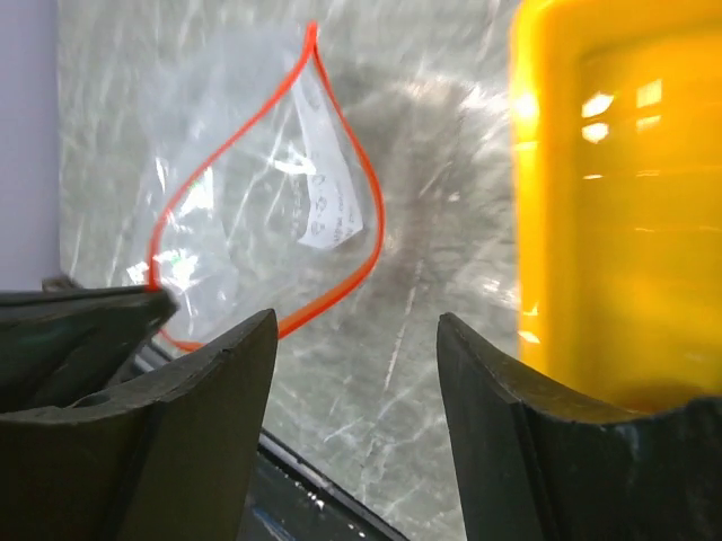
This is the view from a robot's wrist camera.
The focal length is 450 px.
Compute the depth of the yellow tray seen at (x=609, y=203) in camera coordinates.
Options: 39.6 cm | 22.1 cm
22.1 cm
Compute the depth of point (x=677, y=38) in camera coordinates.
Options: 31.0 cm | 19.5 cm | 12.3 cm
19.5 cm
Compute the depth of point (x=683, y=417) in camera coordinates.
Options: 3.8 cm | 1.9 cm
3.8 cm
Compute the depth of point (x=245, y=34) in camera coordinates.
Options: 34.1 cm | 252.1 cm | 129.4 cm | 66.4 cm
34.1 cm
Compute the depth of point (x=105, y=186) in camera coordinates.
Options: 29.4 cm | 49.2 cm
49.2 cm
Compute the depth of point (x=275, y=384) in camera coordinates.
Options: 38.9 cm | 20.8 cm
38.9 cm
